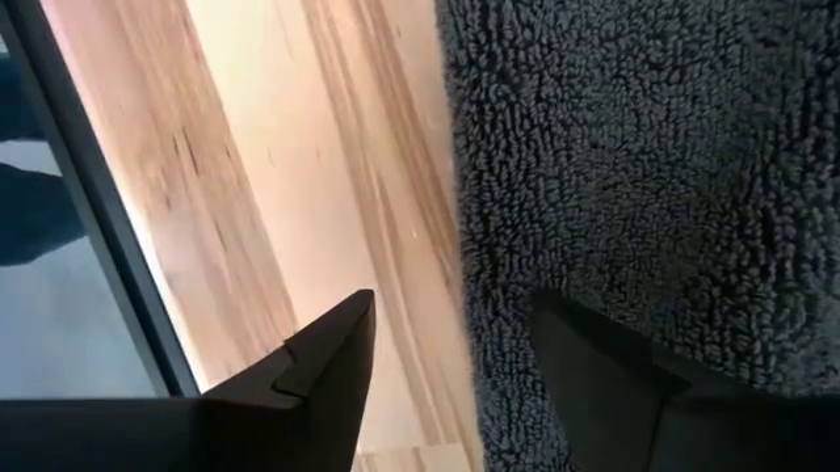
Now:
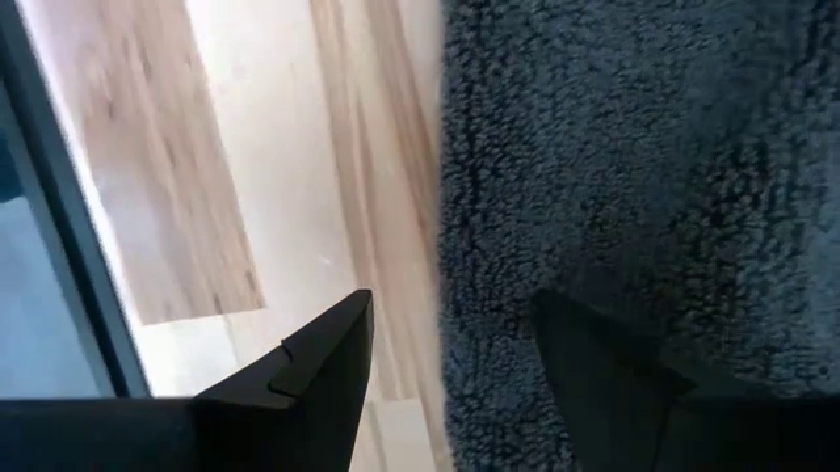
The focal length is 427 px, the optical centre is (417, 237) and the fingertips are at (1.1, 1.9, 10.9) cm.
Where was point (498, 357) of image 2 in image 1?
[529, 415]
